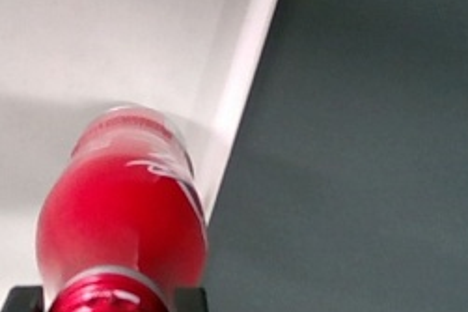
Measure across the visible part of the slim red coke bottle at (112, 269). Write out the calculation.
Actual size ~ 4.1 cm
Opposite edges: (40, 269), (202, 269)
Size in pixels = 202 - 40 = 162 px
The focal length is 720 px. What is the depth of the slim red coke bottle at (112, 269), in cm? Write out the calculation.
Distance from the camera = focal length * actual size / size in pixels = 720 * 4.1 / 162 = 18.2 cm
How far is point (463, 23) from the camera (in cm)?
33.2
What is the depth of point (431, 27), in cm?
33.1
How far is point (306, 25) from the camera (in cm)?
32.6
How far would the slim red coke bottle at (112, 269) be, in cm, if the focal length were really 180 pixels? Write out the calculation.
Distance from the camera = focal length * actual size / size in pixels = 180 * 4.1 / 162 = 4.6 cm
